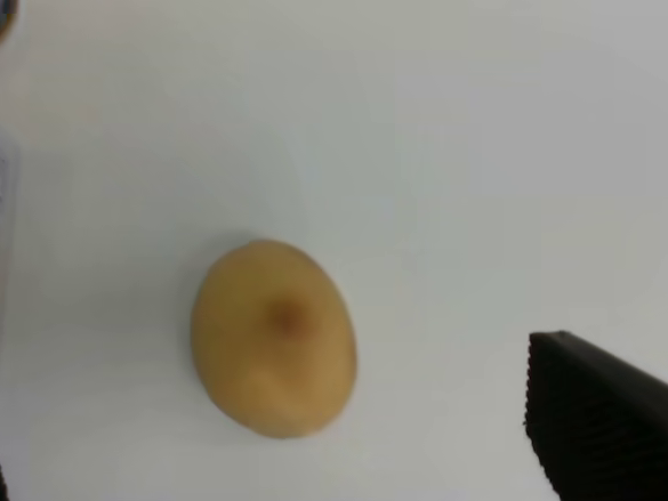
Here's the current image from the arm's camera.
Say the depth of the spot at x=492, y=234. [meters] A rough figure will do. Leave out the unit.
0.32
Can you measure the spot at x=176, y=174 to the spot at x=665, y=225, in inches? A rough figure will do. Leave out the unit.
9
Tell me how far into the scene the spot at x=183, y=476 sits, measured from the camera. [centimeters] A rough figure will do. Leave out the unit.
28
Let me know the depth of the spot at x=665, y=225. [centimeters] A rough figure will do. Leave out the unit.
32
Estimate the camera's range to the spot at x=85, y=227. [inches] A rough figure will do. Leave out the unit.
12
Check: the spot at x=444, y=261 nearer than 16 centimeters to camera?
No.
